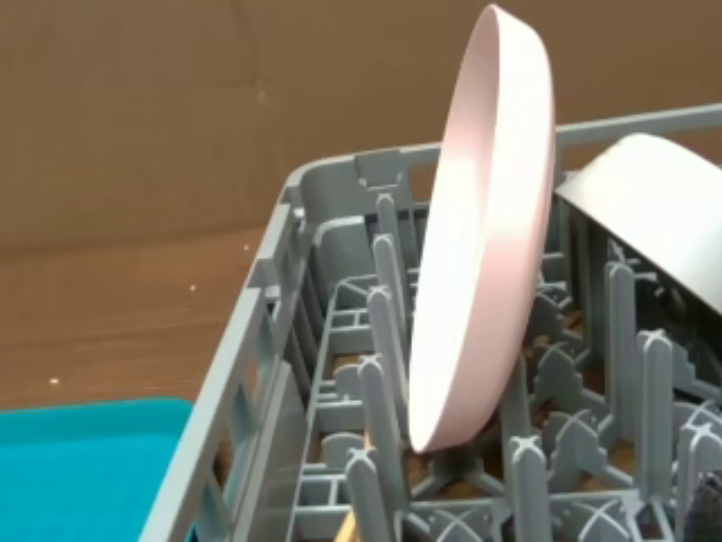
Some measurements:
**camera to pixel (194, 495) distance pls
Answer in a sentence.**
It's about 8.9 inches away.

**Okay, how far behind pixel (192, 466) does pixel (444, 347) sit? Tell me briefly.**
3.9 inches, approximately.

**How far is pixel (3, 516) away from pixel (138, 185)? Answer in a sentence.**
My estimate is 13.3 inches.

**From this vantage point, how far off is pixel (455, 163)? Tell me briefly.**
Close to 15.0 inches.

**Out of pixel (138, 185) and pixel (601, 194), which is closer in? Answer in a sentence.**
That's pixel (601, 194).

